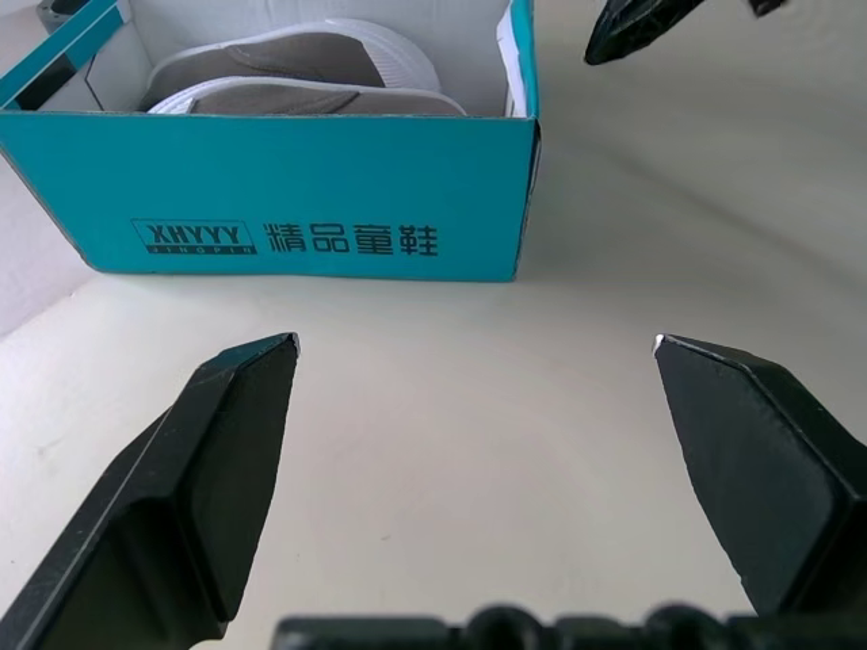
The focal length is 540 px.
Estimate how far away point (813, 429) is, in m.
0.065
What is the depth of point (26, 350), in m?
0.242
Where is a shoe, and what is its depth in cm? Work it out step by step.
Pixel: (342, 50)
Edge pixels: (154, 70), (423, 52)
Size in the image = sqrt((423 - 154)**2 + (70 - 52)**2) = 270 px
True size ~ 15.4 cm
Distance = focal length * true size / size in the image = 540 * 15.4 / 270 = 30.8 cm
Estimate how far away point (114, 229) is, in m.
0.239
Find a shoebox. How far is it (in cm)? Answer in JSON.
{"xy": [411, 197], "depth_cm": 21.6}
